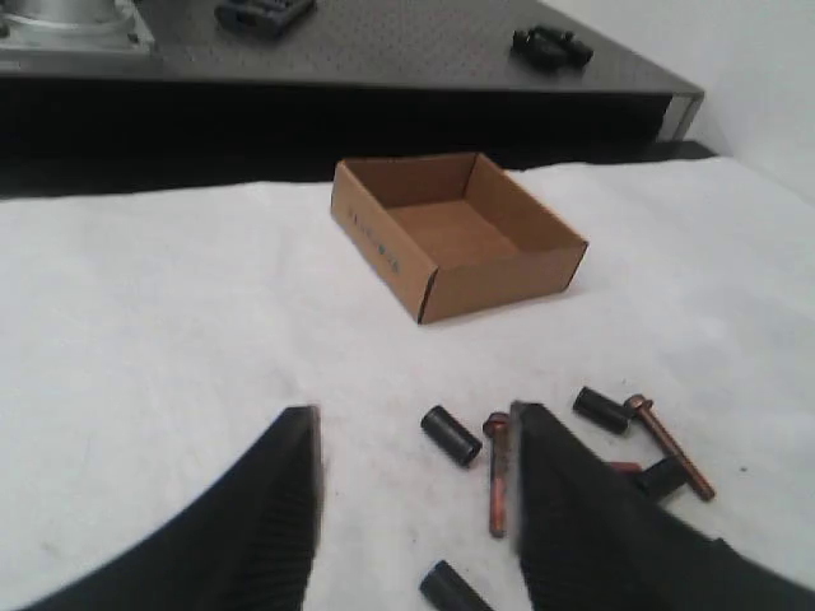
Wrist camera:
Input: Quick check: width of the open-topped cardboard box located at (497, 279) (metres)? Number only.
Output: 0.177
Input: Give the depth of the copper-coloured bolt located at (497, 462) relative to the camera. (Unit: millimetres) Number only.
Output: 354
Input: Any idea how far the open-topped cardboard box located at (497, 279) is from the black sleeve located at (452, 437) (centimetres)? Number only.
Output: 14.3
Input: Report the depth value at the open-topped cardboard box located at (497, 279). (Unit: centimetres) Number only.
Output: 45.9
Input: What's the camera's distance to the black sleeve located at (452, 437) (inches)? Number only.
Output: 13.9
